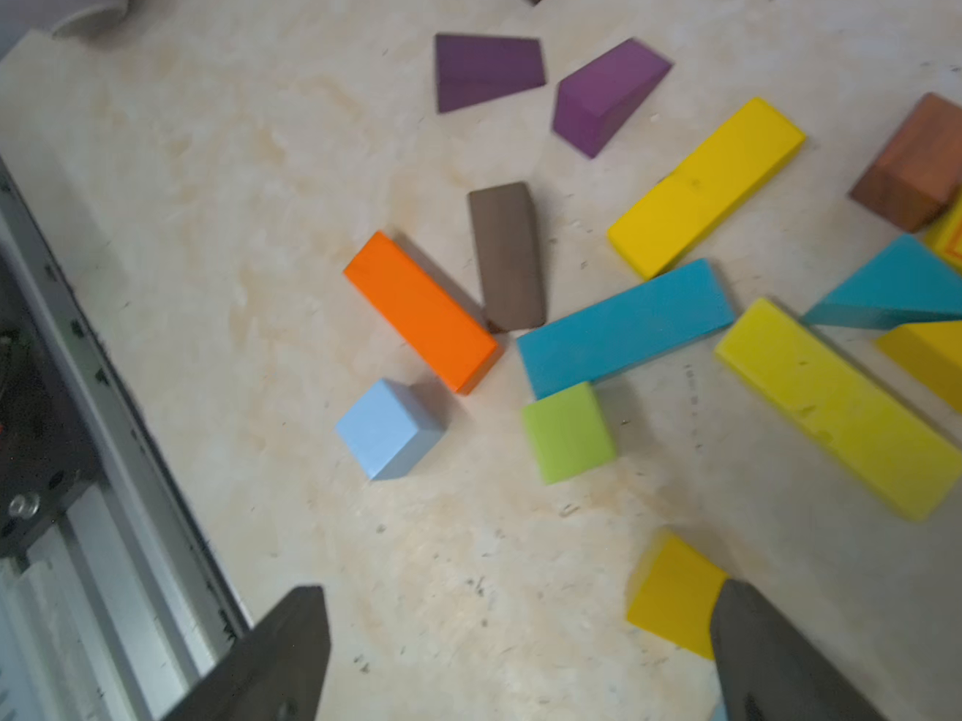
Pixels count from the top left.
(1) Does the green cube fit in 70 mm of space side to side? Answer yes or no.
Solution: Yes
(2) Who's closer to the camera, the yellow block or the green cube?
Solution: The yellow block
